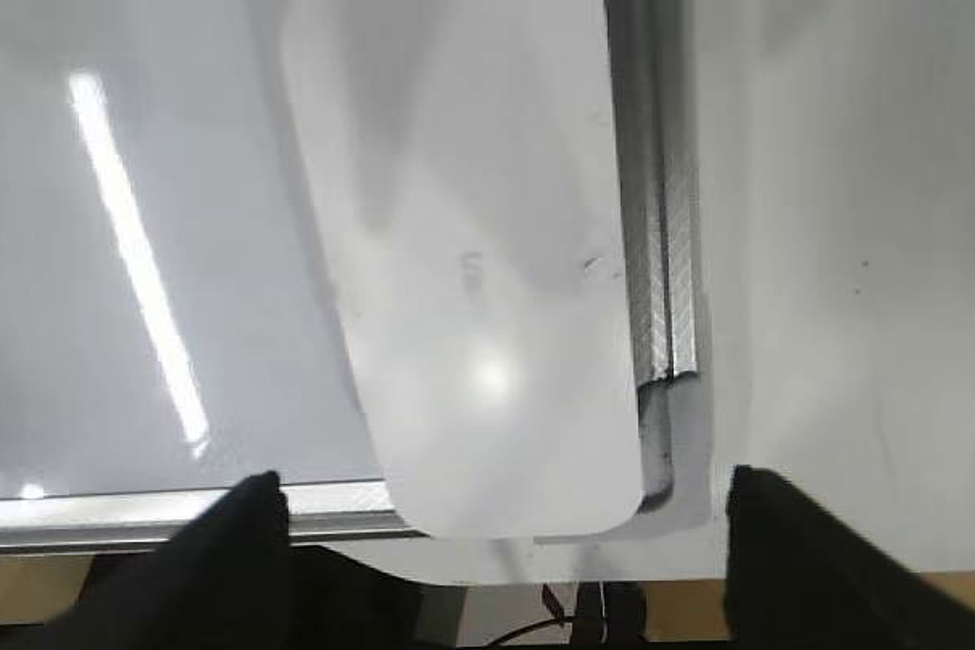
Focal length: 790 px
(1) Determine whether the gripper lies to the right or left of the board at [155, 242] in image coordinates.
Solution: right
(2) Going by the photo, to move the board at [155, 242] to where the eraser at [477, 275] is, would you go right or left?
Solution: right
